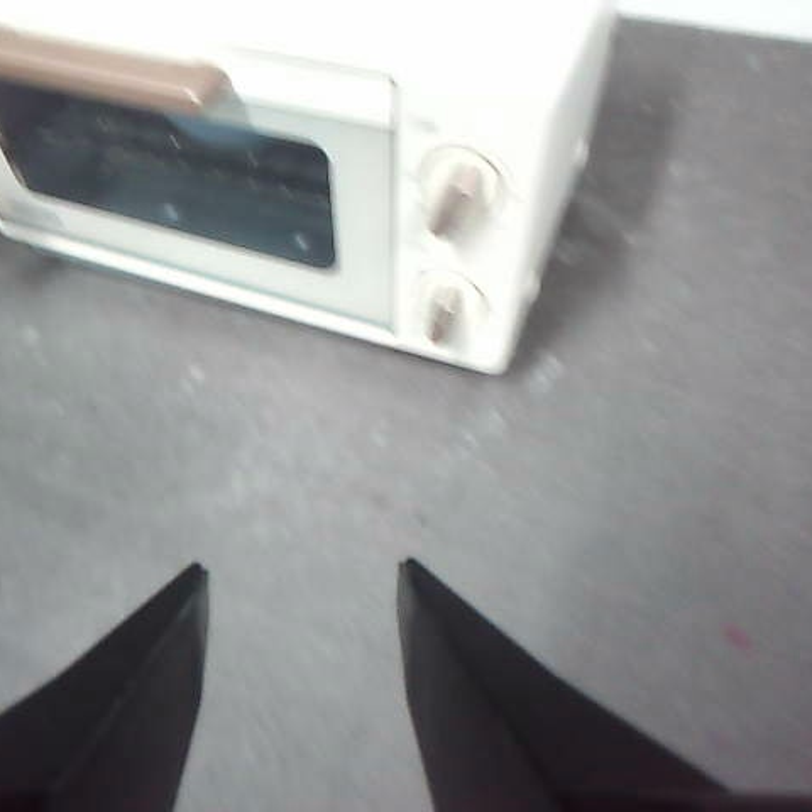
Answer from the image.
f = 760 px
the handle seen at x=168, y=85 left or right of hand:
left
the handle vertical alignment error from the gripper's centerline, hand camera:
up: 3.2 inches
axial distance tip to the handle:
10.4 inches
